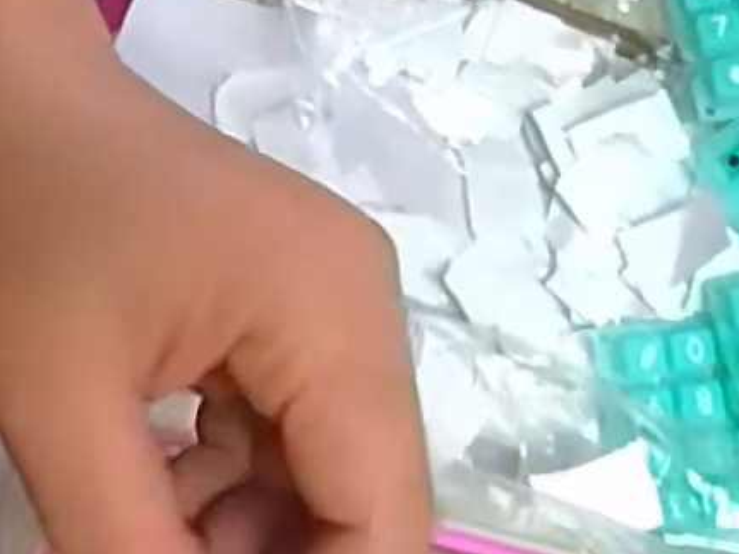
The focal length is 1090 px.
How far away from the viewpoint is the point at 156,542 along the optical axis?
0.175 meters

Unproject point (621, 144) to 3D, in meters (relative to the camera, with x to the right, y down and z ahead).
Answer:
(0.071, -0.037, 0.306)

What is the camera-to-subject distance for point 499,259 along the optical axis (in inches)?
12.14

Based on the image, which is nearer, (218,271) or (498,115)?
(218,271)

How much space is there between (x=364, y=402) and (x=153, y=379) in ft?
0.115

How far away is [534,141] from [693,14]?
55mm

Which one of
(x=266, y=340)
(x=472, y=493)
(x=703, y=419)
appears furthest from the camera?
(x=703, y=419)

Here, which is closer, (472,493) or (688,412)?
(472,493)

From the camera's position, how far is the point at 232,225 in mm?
179

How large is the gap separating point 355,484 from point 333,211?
0.046 metres

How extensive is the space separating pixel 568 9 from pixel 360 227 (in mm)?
155

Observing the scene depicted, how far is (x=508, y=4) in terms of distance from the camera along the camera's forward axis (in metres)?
0.317

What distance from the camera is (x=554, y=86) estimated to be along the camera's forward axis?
0.314m

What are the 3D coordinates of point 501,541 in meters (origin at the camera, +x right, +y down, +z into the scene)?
(0.030, 0.060, 0.255)

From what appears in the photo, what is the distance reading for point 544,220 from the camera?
307mm

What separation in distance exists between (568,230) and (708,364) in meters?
0.052

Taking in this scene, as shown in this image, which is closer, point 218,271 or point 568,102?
point 218,271

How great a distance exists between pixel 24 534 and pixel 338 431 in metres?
0.109

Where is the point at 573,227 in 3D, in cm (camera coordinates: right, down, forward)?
(5.7, -1.4, 30.7)

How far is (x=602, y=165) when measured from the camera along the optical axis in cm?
30.7

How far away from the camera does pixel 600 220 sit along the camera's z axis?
307 millimetres

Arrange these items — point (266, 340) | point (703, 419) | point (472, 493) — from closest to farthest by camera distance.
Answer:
point (266, 340) < point (472, 493) < point (703, 419)

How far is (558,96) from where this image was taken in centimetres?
31.3
